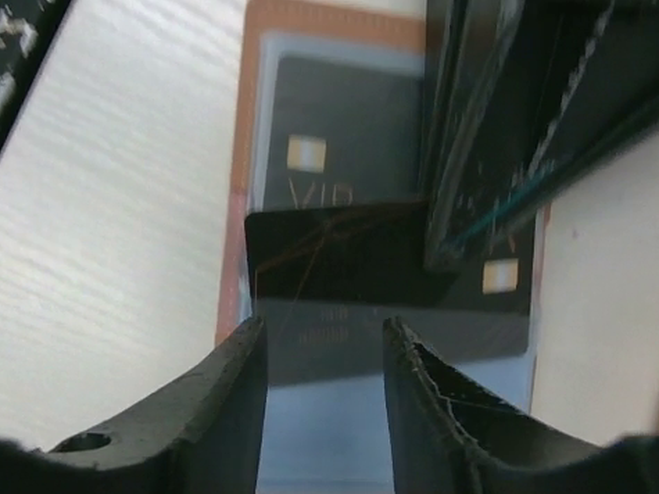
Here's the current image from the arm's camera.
3D distance between the surface at <312, 447> and the surface at <81, 57> - 13.1 centimetres.
3D distance between the surface at <317, 400> and the surface at <623, 210> - 12.3 centimetres.
3D distance between the surface at <358, 357> and the surface at <264, 193> - 5.6 centimetres.
distance camera to the surface at <81, 57> - 17.1 centimetres.
